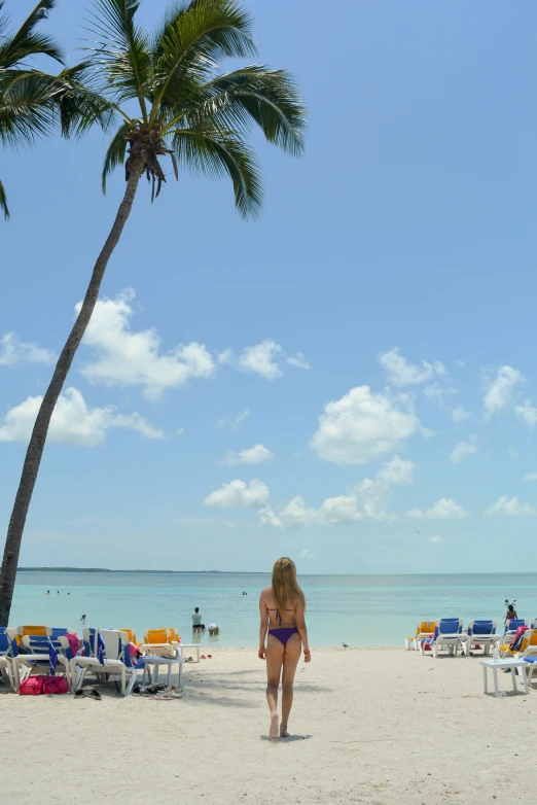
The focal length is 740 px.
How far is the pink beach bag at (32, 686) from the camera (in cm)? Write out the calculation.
Edge pixels: (19, 686), (42, 686)
True span ≈ 26.7 cm
Apparent span = 42 − 19 = 23 px
Depth = focal length × true span / apparent span = 740 × 26.7 / 23 = 859.0 cm
